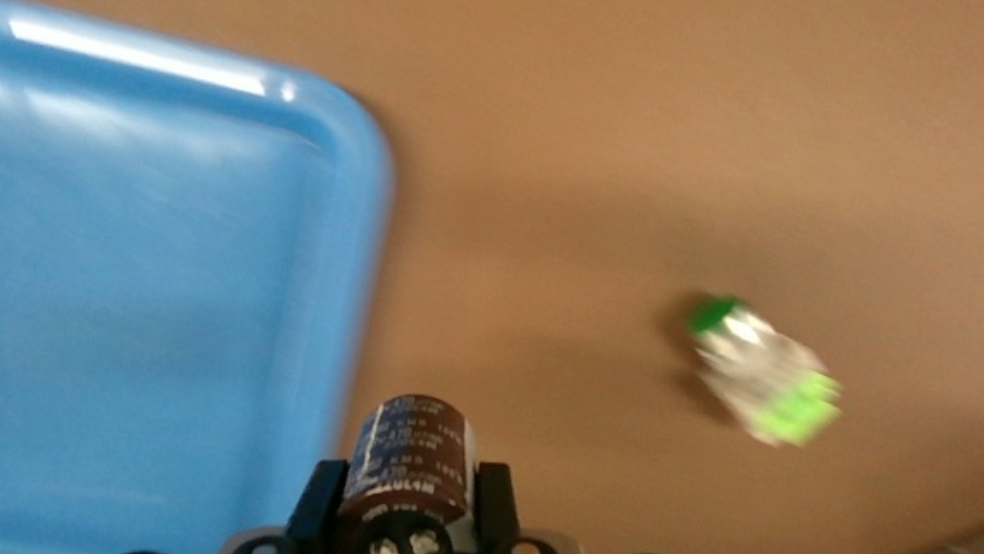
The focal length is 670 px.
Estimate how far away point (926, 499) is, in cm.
32.6
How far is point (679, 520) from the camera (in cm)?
31.8
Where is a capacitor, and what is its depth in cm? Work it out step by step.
Pixel: (406, 537)
Edges: (342, 503), (473, 503)
Apparent size = 473 − 342 = 131 px
Physical size ≈ 2.6 cm
Distance = focal length × physical size ÷ apparent size = 670 × 2.6 ÷ 131 = 13.3 cm
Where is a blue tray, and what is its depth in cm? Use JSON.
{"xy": [138, 214], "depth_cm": 27.1}
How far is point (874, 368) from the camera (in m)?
0.310
